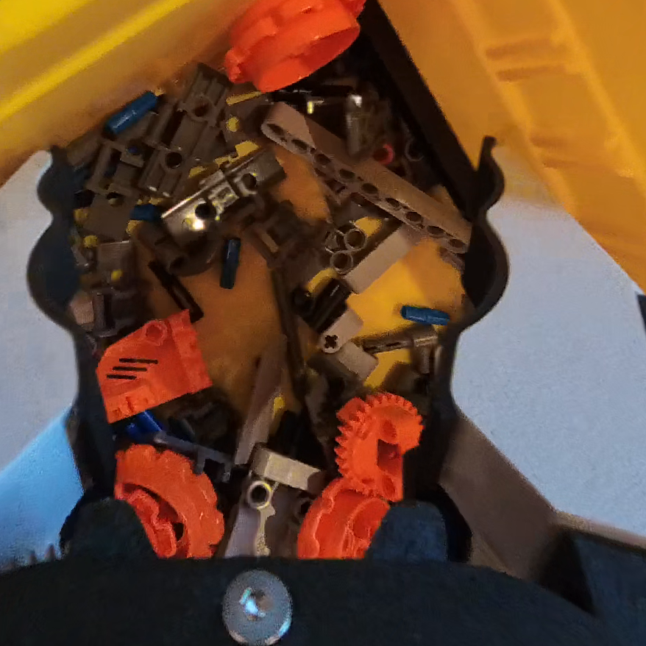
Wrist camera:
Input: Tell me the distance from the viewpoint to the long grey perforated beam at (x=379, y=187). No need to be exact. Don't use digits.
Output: seventeen centimetres
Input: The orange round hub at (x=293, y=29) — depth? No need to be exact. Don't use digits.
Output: twelve centimetres
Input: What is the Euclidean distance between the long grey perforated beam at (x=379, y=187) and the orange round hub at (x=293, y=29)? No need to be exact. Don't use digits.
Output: six centimetres
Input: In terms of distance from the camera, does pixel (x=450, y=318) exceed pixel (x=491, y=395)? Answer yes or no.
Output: yes
